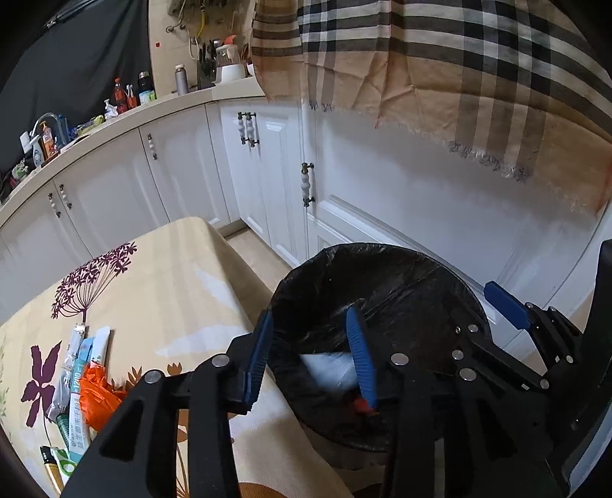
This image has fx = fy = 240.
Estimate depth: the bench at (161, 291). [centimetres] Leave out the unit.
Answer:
18.6
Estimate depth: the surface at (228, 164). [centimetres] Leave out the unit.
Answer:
98.6
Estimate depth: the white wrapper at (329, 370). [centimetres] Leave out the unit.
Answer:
28.8
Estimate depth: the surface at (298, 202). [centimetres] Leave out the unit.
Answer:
65.6
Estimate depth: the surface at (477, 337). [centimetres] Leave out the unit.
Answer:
10.0
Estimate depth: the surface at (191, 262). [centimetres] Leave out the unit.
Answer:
21.1
